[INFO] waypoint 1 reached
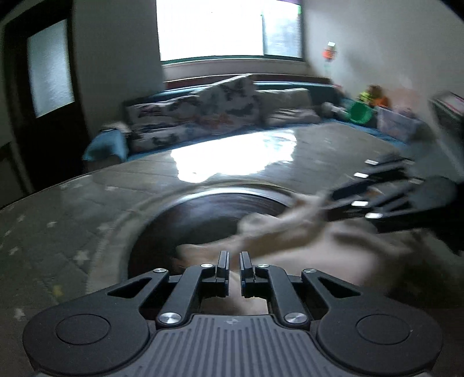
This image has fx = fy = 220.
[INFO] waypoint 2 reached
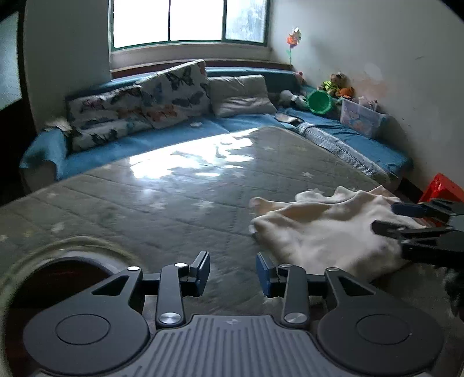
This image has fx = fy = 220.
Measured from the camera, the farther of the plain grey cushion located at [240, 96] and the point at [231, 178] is the plain grey cushion located at [240, 96].
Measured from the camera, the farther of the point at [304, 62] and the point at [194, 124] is the point at [304, 62].
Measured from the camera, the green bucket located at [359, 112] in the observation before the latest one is 1.850 meters away.
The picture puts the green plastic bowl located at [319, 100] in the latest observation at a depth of 1.853 meters.
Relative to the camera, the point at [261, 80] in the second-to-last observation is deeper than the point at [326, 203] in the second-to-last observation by 1.895 meters.
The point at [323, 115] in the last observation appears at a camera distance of 1.842 meters.
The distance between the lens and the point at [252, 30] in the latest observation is 2.290 meters.
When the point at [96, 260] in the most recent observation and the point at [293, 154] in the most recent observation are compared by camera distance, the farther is the point at [293, 154] in the most recent observation.
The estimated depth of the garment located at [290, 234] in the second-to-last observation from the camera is 0.226 meters.
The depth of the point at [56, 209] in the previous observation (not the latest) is 0.325 meters.
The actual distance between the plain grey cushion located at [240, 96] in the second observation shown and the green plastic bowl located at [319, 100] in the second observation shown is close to 0.799 meters.
